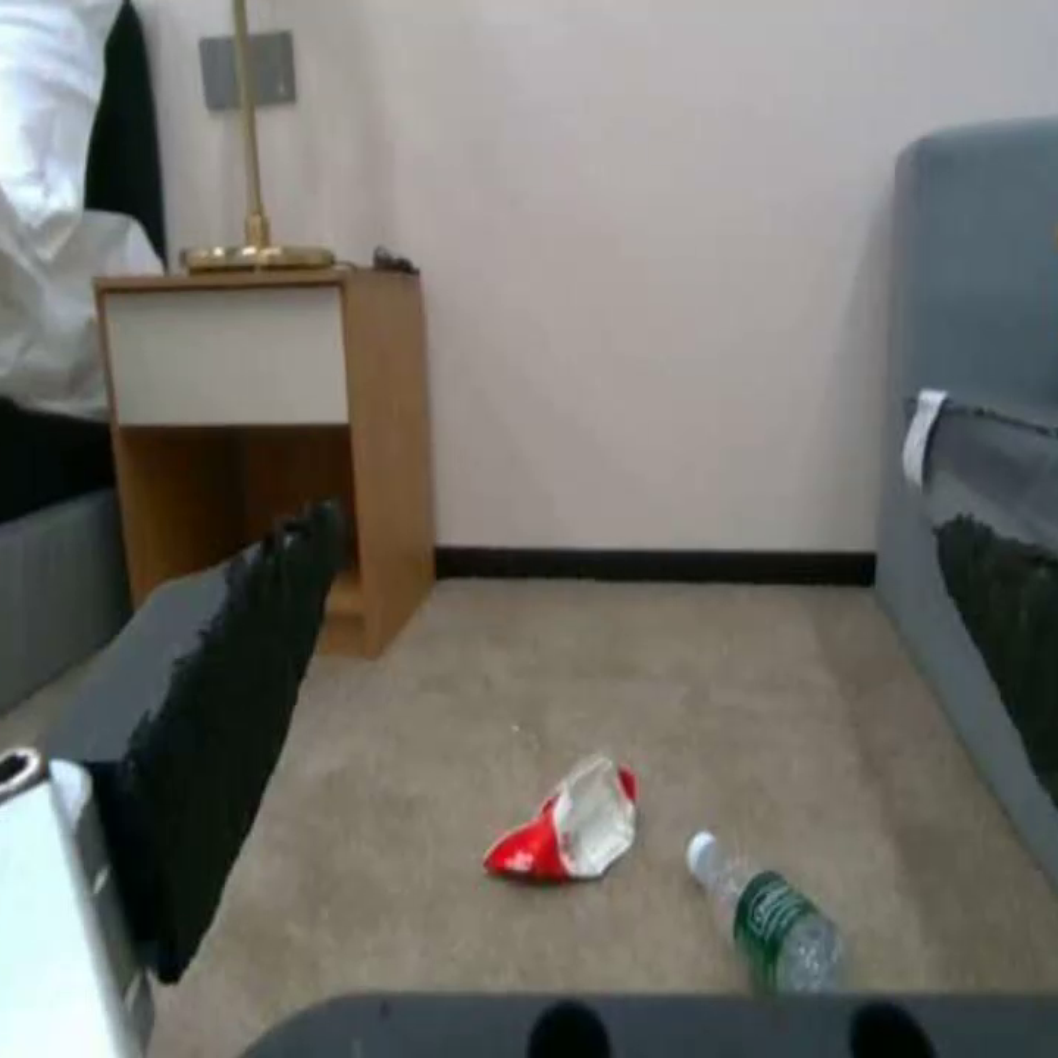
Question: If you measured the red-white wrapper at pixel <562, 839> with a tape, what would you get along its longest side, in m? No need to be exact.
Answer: 0.14 meters.

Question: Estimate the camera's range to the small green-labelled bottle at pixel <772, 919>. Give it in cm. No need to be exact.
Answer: 56 centimeters.

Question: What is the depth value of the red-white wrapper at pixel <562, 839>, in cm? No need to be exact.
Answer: 69 centimeters.

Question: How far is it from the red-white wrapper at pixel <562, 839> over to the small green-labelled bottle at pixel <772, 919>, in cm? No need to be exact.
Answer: 21 centimeters.

